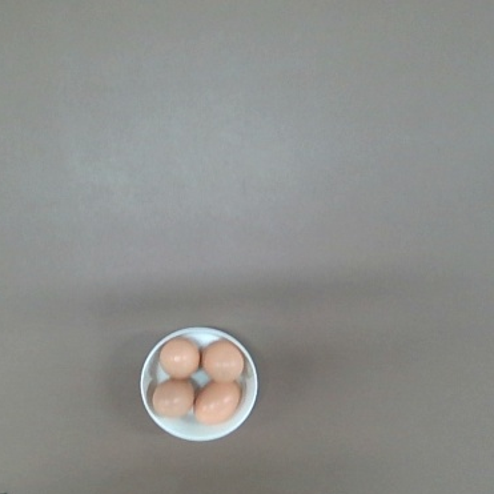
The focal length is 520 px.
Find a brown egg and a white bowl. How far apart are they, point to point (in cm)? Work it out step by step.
Brown egg: pixel (219, 398), depth ≈ 52.5 cm
White bowl: pixel (187, 426), depth ≈ 54.0 cm
Offset in the image plane ≈ 4.6 cm
Depth offset = 54.0 − 52.5 = 1.5 cm
Straight-line distance = √(offset in the image plane² + depth offset²) = √(4.6² + 1.5²) = 4.8 cm
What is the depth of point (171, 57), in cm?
50.8
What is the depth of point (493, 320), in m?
0.556
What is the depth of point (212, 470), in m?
0.591
